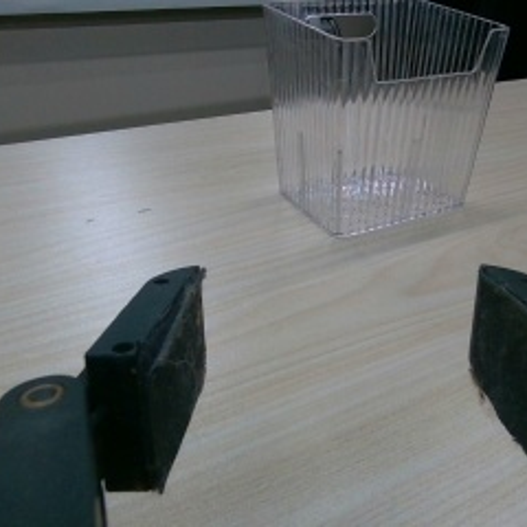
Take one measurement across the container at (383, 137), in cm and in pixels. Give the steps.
True span ≈ 12.1 cm
Edge pixels: (275, 118), (484, 118)
Apparent span = 484 - 275 = 209 px
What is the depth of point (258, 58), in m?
1.575
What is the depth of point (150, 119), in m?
1.527
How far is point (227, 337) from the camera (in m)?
0.200
